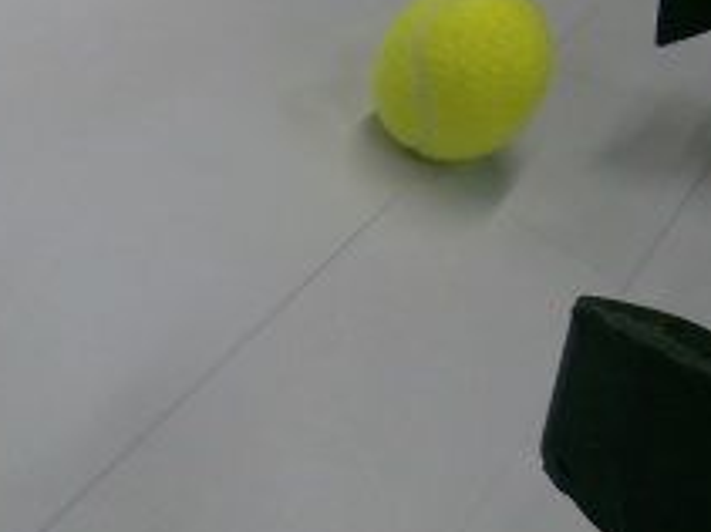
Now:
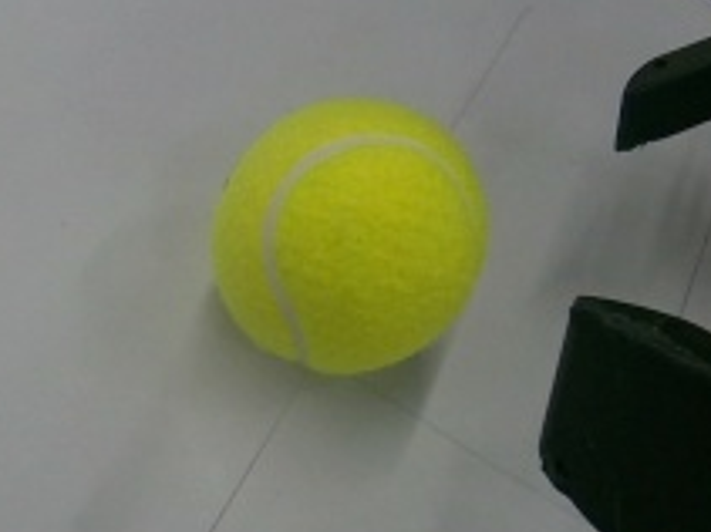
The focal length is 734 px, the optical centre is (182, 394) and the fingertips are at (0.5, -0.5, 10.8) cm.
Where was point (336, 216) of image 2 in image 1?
[459, 24]
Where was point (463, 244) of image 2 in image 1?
[535, 51]
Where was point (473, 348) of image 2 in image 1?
[546, 172]
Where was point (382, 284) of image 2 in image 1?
[484, 66]
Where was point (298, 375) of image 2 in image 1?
[415, 167]
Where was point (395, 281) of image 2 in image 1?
[492, 65]
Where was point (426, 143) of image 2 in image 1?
out of view
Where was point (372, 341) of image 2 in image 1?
[475, 111]
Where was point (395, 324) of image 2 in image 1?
[490, 96]
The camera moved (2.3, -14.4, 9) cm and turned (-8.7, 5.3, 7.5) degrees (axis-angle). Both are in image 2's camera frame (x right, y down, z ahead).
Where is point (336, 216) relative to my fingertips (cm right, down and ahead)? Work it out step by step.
Match in image 1: (459, 24)
Lens distortion: small
Without the rotation = (459, 24) rotated by (8.7, -5.3, -7.5) degrees = (346, -147)
Parallax in y = -147 - 216 = -363 px
Pixels from centre = -147 - 394 = -541 px
Depth = (focal length · move down - pixels from centre · move ahead) / parallax = (734 · (-14.4) - (-541) · 9) / (-363) = (-10569.6 - (-4869)) / (-363) = -5700.6 / (-363) = 15.7 cm
Right of the camera = (x - centre x) · depth / focal length = (336 - 182) · 15.7 / 734 = 3.3 cm
Down from the camera = (y - centre y) · depth / focal length = (216 - 394) · 15.7 / 734 = -3.8 cm
From the fingertips = (right, down, depth) - fingertips = (3.3, -3.8, 15.7) - (0.5, -0.5, 10.8) = (2.8, -3.3, 4.9) cm
If I closed now, would that point be between the fingertips? no
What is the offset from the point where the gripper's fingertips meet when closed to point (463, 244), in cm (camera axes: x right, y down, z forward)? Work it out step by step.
Match in image 1: (535, 51)
Lens distortion: small
Without the rotation = (535, 51) rotated by (8.7, -5.3, -7.5) degrees = (426, -122)
Parallax in y = -122 - 244 = -366 px
Pixels from centre = -122 - 394 = -516 px
Depth = (focal length · move down - pixels from centre · move ahead) / parallax = (734 · (-14.4) - (-516) · 9) / (-366) = (-10569.6 - (-4644)) / (-366) = -5925.6 / (-366) = 16.2 cm
Right of the camera = (x - centre x) · depth / focal length = (463 - 182) · 16.2 / 734 = 6.2 cm
Down from the camera = (y - centre y) · depth / focal length = (244 - 394) · 16.2 / 734 = -3.3 cm
From the fingertips = (right, down, depth) - fingertips = (6.2, -3.3, 16.2) - (0.5, -0.5, 10.8) = (5.7, -2.8, 5.4) cm
If I closed now, would that point be between the fingertips? no
